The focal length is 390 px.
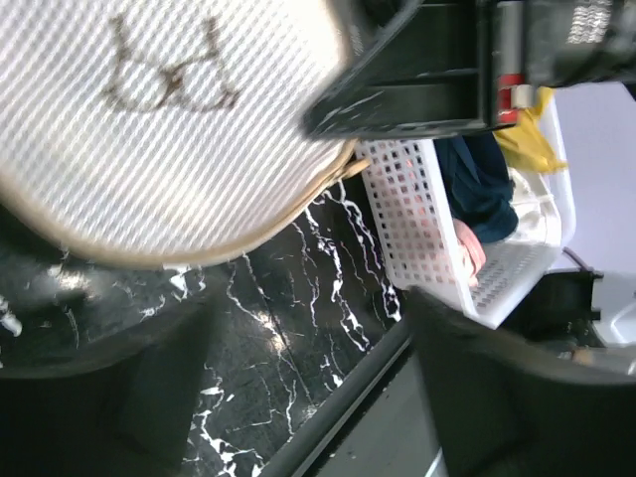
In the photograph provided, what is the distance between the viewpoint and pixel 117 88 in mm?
146

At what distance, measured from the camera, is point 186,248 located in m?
0.16

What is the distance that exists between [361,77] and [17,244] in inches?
7.73

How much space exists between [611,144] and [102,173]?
0.69 m

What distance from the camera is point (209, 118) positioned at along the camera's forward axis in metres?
0.16

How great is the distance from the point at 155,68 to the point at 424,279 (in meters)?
0.28

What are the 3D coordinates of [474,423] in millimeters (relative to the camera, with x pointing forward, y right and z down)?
(89, 36, 42)

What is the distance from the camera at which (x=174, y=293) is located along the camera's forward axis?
25.7 centimetres

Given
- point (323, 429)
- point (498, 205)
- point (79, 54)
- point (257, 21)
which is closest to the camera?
point (79, 54)

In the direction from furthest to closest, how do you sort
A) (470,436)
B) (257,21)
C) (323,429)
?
(323,429) > (257,21) > (470,436)

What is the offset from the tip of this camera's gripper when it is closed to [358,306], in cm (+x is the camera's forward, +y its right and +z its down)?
(22.6, 3.9, 4.3)

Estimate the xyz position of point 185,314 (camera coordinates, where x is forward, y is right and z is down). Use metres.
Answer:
(0.114, -0.040, 0.021)

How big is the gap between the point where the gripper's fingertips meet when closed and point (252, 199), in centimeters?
5.0

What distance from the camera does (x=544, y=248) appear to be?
0.46 metres

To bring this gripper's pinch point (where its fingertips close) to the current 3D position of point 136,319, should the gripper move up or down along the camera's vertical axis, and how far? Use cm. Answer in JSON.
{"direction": "down", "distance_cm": 2.9}

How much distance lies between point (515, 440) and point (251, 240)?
124 millimetres

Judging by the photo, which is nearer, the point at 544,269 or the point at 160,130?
the point at 160,130

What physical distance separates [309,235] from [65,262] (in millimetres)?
185

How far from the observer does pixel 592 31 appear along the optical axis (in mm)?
167

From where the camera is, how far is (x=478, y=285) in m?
0.39

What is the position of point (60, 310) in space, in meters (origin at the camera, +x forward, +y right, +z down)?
(0.213, -0.144, 0.038)

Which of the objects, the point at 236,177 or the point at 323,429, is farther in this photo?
the point at 323,429

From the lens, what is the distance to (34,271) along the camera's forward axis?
206mm

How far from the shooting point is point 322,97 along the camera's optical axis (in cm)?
17.5

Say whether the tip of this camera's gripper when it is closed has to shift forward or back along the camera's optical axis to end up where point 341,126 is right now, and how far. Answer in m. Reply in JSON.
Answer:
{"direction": "forward", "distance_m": 0.028}

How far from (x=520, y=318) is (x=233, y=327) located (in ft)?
1.14

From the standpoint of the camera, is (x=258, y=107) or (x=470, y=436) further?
(x=258, y=107)
